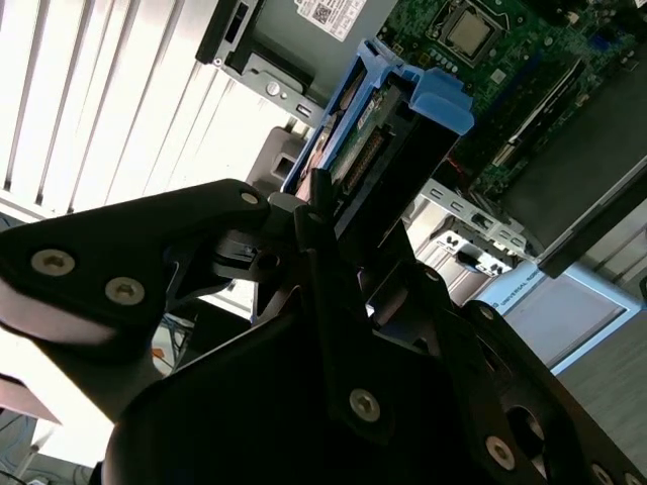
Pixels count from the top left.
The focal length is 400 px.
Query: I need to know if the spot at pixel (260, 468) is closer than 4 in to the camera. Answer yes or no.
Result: Yes.
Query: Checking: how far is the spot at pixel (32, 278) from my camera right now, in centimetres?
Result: Around 6.4 cm.
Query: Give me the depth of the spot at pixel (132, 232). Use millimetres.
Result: Around 82 mm.
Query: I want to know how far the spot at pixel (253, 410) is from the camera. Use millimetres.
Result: Around 64 mm.
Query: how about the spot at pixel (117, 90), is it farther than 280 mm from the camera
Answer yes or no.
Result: Yes.
